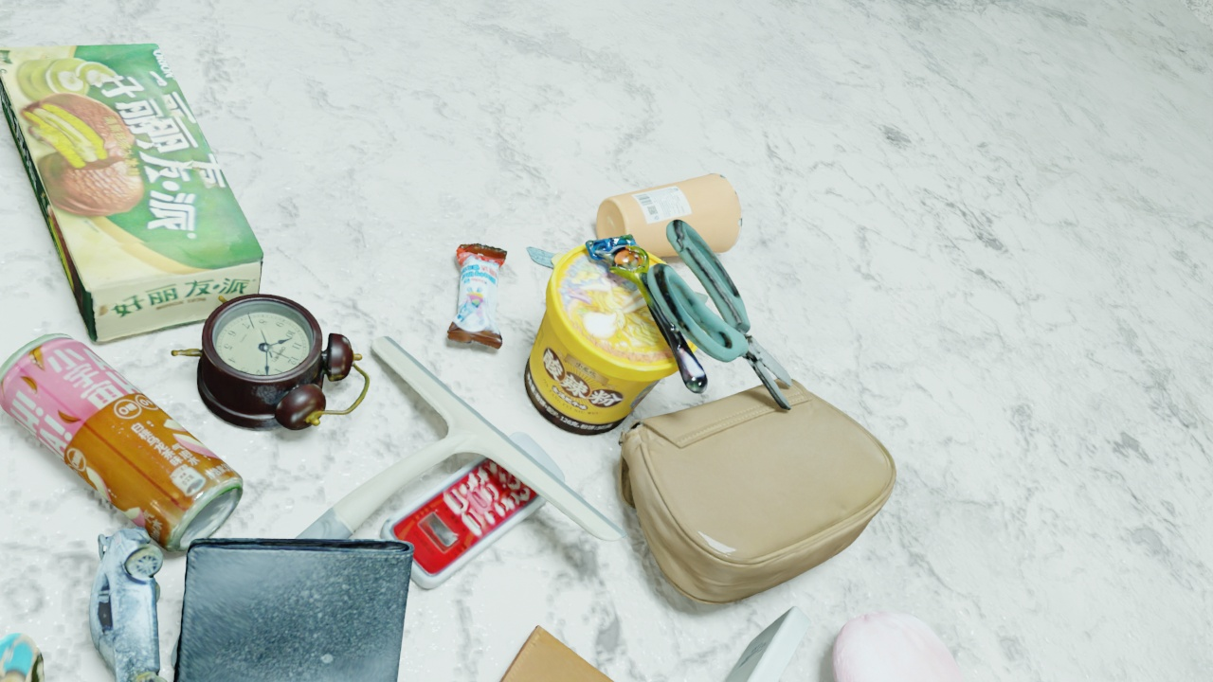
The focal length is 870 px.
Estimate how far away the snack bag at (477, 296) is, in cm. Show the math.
Endpoints: (485, 245), (474, 342)
Real span: about 8.0 cm
Span in the image = sqrt((485 - 474)^2 + (342 - 245)^2) = 98 px
Depth = focal length * real span / span in the image = 870 * 8.0 / 98 = 71.0 cm
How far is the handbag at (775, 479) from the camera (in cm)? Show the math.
Endpoints: (650, 552), (883, 445)
Real span: about 19.3 cm
Span in the image = sqrt((883 - 650)^2 + (552 - 445)^2) = 256 px
Depth = focal length * real span / span in the image = 870 * 19.3 / 256 = 65.6 cm
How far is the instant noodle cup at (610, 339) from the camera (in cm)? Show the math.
Endpoints: (585, 244), (585, 434)
Real span: about 14.6 cm
Span in the image = 434 - 244 = 190 px
Depth = focal length * real span / span in the image = 870 * 14.6 / 190 = 66.9 cm
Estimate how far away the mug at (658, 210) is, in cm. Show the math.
Endpoints: (594, 228), (741, 212)
Real span: about 14.0 cm
Span in the image = sqrt((741 - 594)^2 + (228 - 212)^2) = 148 px
Depth = focal length * real span / span in the image = 870 * 14.0 / 148 = 82.3 cm
